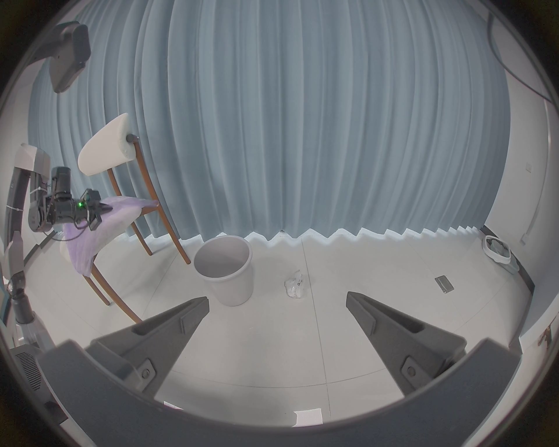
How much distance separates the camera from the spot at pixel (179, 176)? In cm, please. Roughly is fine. 72
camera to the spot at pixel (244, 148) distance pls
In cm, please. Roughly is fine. 69
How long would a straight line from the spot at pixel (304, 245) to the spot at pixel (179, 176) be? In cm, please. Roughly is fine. 83
